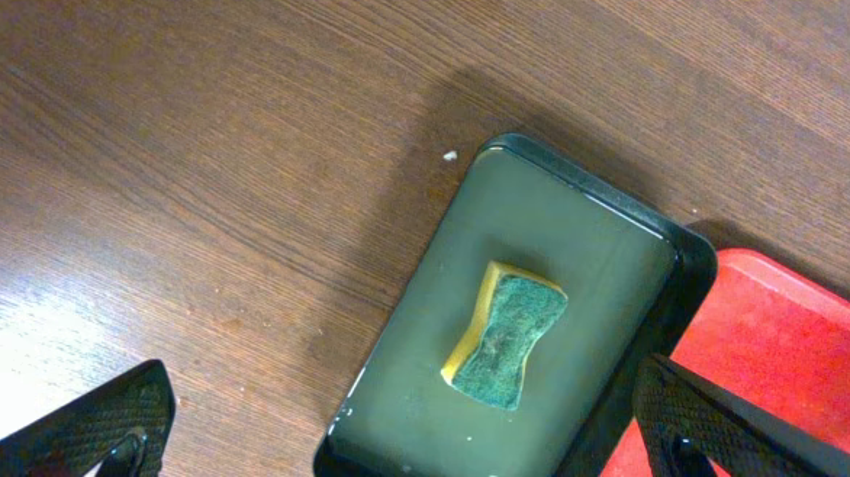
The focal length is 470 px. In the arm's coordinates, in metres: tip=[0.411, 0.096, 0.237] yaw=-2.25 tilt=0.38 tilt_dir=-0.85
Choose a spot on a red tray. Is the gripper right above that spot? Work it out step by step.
Red tray: at (775, 341)
Where the gripper would land: (382, 236)
Gap right in the picture: about 0.313 m
Gap up in the picture: about -0.083 m
Picture right, in the arm's axes = (cos(yaw), sin(yaw)) = (cos(-2.25), sin(-2.25)) = (-0.628, -0.778)
Picture up, in the arm's axes = (-sin(yaw), cos(yaw)) = (0.778, -0.628)
Move = gap right * picture right + gap up * picture up = 0.313 * (-0.628, -0.778) + (-0.083) * (0.778, -0.628) = (-0.261, -0.191) m
Goal = tip + move = (0.411, 0.096) + (-0.261, -0.191) = (0.150, -0.095) m
Length of the move = sqrt((-0.261)^2 + (-0.191)^2) = 0.323 m
Lined up (within 0.02 m)? 0.323 >= 0.02, so no
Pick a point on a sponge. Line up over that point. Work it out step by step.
Sponge: at (520, 308)
Where the gripper would land: (382, 236)
Gap right in the picture: about 0.095 m
Gap up in the picture: about -0.046 m
Picture right, in the arm's axes = (cos(yaw), sin(yaw)) = (cos(-2.25), sin(-2.25)) = (-0.628, -0.778)
Picture up, in the arm's axes = (-sin(yaw), cos(yaw)) = (0.778, -0.628)
Move = gap right * picture right + gap up * picture up = 0.095 * (-0.628, -0.778) + (-0.046) * (0.778, -0.628) = (-0.095, -0.045) m
Goal = tip + move = (0.411, 0.096) + (-0.095, -0.045) = (0.316, 0.051) m
Length of the move = sqrt((-0.095)^2 + (-0.045)^2) = 0.105 m
Lined up before the move (within 0.02 m)? 0.105 >= 0.02, so no
